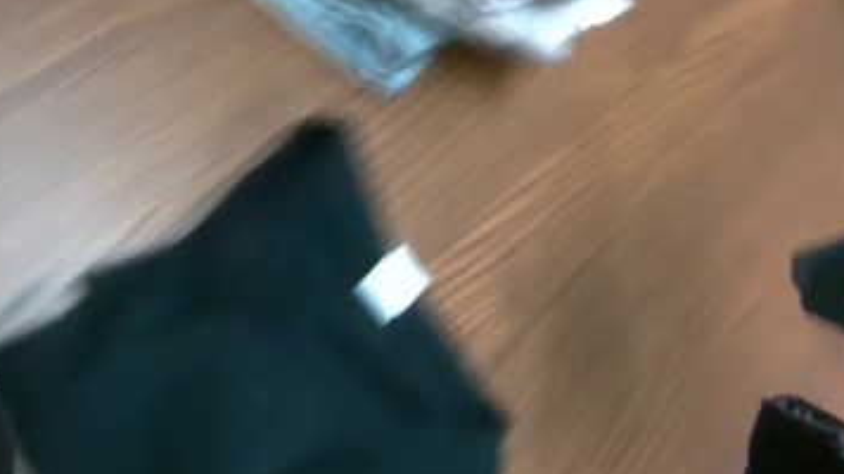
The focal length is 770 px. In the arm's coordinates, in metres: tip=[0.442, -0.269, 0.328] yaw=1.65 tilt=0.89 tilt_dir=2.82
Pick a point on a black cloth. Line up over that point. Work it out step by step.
Black cloth: at (264, 434)
Where the gripper would land: (95, 422)
Error right in the picture ≈ 0.077 m
Error up in the picture ≈ -0.005 m
Picture right, in the arm's axes = (cos(yaw), sin(yaw)) = (cos(1.65), sin(1.65)) = (-0.079, 0.997)
Picture up, in the arm's axes = (-sin(yaw), cos(yaw)) = (-0.997, -0.079)
Move = error right × picture right + error up × picture up = 0.077 × (-0.079, 0.997) + (-0.005) × (-0.997, -0.079) = (-0.001, 0.077) m
Goal = tip + move = (0.442, -0.269) + (-0.001, 0.077) = (0.441, -0.192) m
Distance to move = √((-0.001)² + 0.077²) = 0.077 m
Lined up before the move (within 0.02 m)? 0.077 ≥ 0.02, so no
